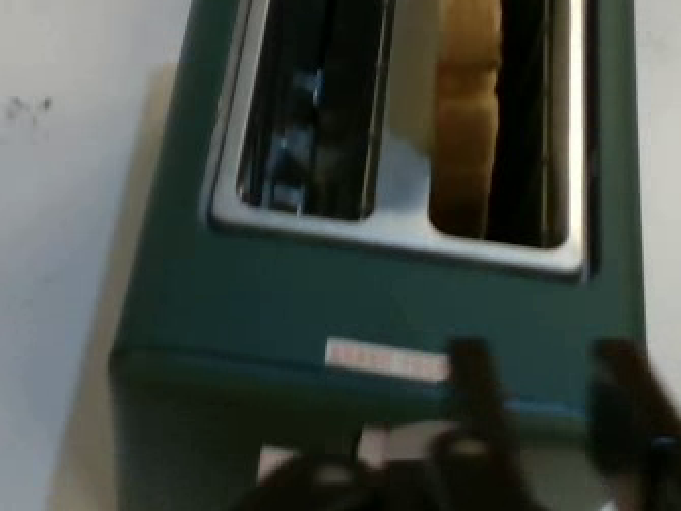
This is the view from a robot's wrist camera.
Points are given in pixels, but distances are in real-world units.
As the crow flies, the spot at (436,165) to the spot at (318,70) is 13 cm.
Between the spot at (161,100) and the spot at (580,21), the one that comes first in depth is the spot at (580,21).
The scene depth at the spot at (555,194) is 31 cm.
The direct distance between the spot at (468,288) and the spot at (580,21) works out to 9 cm.
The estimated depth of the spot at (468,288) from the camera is 29 cm.
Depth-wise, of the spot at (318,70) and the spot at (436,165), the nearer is the spot at (436,165).
